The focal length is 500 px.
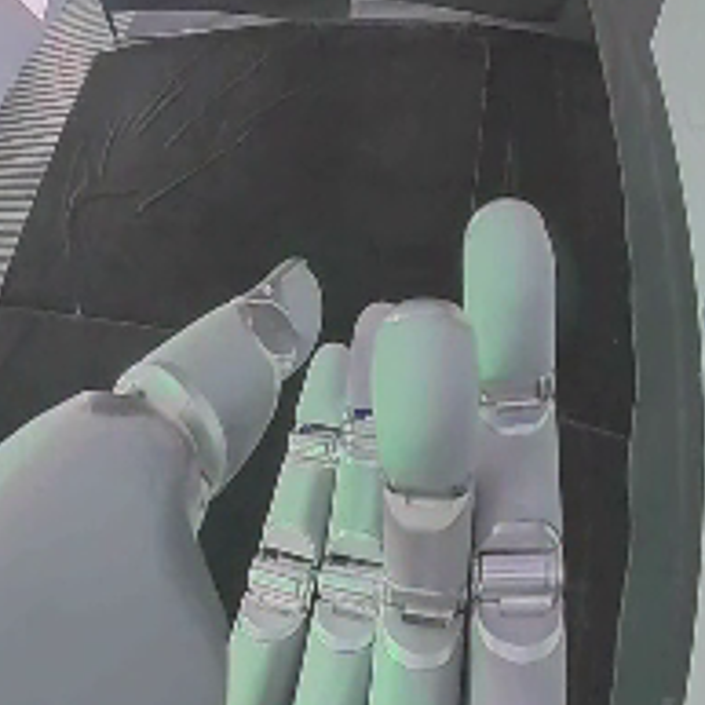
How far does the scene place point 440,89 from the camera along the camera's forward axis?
107.4cm

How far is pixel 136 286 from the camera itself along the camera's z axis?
93.0cm

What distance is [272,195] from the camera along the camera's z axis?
99.1cm

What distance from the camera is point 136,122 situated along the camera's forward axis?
44.07 inches

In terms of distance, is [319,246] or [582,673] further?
[319,246]

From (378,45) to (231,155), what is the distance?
16.29 inches

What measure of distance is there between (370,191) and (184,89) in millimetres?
537

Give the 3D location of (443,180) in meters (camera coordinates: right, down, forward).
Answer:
(0.185, -0.267, 0.983)

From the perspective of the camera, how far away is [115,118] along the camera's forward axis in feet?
3.730

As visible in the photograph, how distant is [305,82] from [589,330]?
2.369 feet

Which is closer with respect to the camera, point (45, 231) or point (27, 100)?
point (45, 231)

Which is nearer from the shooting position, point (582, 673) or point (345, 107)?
point (582, 673)

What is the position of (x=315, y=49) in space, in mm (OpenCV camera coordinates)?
(-56, -584, 1152)

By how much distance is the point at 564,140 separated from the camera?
1018 millimetres

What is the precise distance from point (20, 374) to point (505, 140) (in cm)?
107.3

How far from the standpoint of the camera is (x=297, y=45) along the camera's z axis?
3.814 feet

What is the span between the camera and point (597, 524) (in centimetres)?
76.7

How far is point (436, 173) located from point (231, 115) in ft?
1.519

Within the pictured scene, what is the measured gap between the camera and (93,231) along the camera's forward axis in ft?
3.275

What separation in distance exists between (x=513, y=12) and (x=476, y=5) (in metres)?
0.084

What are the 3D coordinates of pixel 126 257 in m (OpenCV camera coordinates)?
(-0.459, -0.173, 0.960)

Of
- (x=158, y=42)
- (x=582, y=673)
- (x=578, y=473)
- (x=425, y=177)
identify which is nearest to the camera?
(x=582, y=673)

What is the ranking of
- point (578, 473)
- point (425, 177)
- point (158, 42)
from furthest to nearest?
point (158, 42) > point (425, 177) > point (578, 473)
